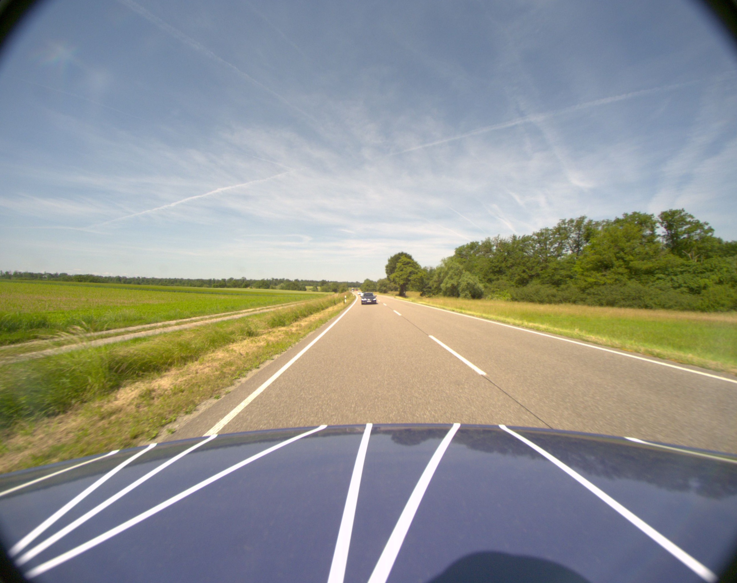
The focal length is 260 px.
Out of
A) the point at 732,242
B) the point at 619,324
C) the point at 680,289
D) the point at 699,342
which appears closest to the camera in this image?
the point at 699,342

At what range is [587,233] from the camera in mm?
60008

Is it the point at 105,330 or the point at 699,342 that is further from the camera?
the point at 699,342

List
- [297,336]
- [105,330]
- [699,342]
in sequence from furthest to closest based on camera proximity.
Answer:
[699,342], [105,330], [297,336]

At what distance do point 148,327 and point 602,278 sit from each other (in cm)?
6571

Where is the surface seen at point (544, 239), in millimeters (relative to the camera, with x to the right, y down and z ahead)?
(46996, -14697, 69493)

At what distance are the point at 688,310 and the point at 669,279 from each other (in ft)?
34.6

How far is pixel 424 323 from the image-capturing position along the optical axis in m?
12.9

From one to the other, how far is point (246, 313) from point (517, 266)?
248 ft

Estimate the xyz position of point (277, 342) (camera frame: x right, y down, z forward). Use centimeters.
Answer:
(-334, 173, 933)

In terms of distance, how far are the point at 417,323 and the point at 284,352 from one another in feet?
23.9

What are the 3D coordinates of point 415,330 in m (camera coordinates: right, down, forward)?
(1.88, 1.48, 10.75)

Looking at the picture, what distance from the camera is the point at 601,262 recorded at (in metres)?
51.4

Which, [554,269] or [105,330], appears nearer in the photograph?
[105,330]

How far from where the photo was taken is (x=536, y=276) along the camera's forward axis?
73.6 m

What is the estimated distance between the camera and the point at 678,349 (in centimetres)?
1149

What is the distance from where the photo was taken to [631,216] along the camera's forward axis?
54.7 metres

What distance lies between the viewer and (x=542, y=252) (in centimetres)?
6813

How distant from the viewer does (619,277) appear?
4671 centimetres

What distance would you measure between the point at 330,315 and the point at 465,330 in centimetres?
979

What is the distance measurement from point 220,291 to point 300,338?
62.5 metres

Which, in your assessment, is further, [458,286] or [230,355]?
[458,286]

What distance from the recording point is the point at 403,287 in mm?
74579
